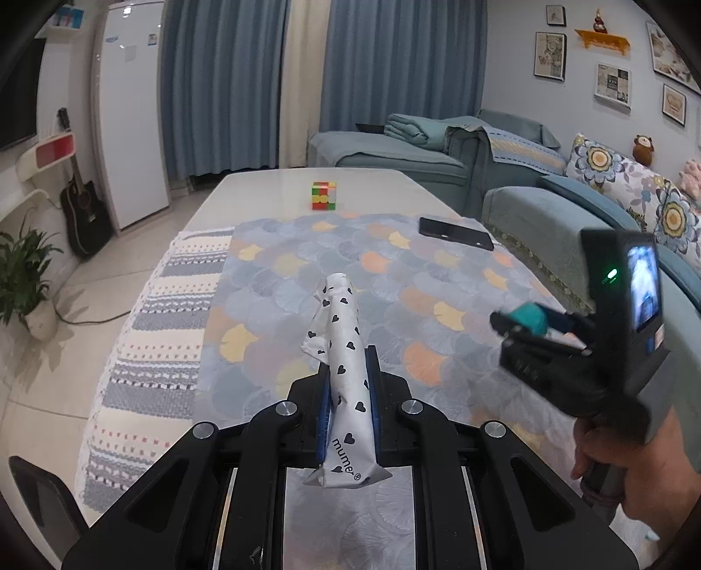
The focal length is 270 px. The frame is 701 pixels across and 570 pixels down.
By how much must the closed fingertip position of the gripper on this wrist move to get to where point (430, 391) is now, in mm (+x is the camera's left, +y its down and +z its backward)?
(-80, 67, -119)

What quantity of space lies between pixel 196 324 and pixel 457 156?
1.474 metres

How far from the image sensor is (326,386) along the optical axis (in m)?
0.090

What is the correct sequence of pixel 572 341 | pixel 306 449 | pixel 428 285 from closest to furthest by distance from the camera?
pixel 306 449 → pixel 572 341 → pixel 428 285

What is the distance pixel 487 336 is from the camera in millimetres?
315

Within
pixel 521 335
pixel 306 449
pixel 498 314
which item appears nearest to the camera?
pixel 306 449

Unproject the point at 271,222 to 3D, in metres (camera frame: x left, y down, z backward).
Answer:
(0.163, -0.140, -0.527)

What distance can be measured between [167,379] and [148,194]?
1807mm

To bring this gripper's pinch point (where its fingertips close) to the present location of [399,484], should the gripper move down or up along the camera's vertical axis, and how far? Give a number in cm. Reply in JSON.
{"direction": "down", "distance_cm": 12.2}

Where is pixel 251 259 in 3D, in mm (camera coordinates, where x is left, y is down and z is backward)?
(160, -49, -414)

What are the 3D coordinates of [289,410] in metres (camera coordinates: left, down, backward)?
(0.018, 0.035, -0.072)

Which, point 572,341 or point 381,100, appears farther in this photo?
point 381,100

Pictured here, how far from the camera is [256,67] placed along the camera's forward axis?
1379 millimetres

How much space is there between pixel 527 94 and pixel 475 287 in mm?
2239

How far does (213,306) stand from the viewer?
324 millimetres

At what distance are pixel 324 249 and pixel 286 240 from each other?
3.14 inches

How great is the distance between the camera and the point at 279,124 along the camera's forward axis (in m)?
1.726

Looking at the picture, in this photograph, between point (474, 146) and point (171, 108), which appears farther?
point (171, 108)

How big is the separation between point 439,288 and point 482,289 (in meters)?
0.077

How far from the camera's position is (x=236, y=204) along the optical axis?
2.065 ft

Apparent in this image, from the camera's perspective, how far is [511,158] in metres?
1.009

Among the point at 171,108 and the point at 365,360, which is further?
the point at 171,108

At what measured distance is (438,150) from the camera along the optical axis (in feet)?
4.394

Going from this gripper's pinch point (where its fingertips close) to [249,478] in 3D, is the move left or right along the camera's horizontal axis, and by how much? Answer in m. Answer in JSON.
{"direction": "left", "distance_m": 0.022}

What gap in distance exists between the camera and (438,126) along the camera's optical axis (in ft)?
4.323

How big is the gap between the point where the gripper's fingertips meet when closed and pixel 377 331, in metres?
0.186

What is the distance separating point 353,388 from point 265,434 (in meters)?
0.038
